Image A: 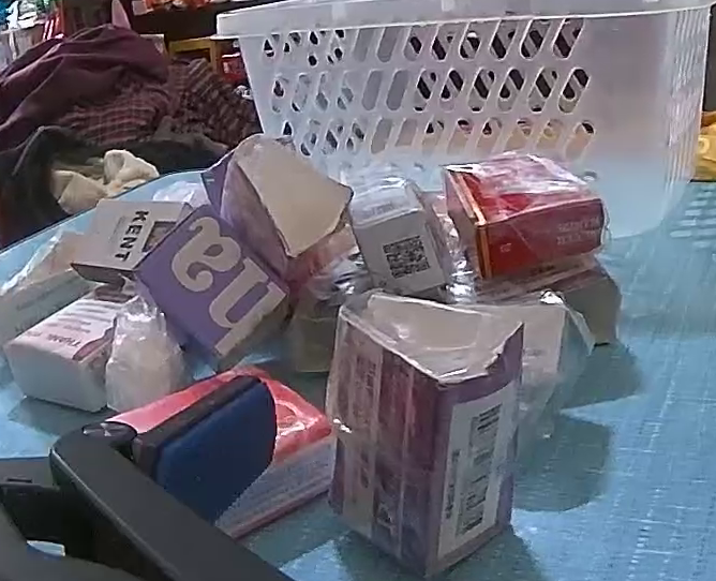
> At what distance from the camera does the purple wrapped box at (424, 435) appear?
6.7in
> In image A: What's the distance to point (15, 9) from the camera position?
119.8in
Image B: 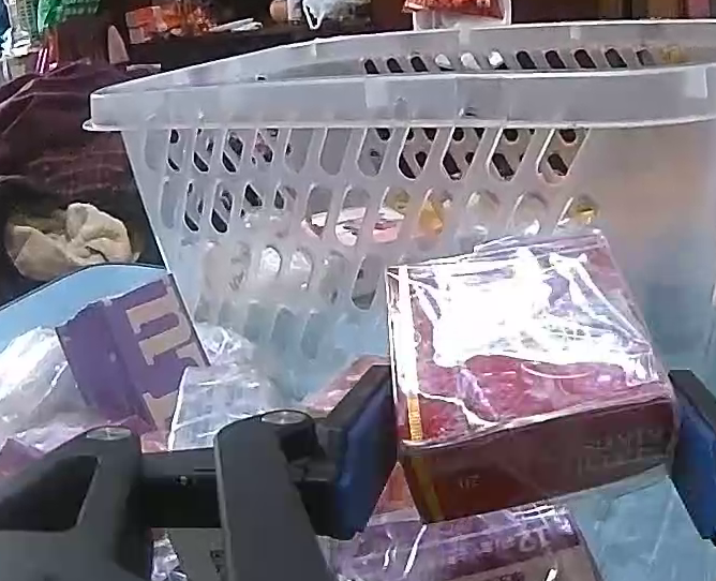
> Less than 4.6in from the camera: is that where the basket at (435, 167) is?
no
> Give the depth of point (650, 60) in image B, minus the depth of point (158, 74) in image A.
-50.3in
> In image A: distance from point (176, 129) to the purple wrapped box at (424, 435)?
58.1in
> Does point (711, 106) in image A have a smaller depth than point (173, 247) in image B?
no
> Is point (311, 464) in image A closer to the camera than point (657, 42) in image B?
yes
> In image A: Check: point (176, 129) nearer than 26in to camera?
no
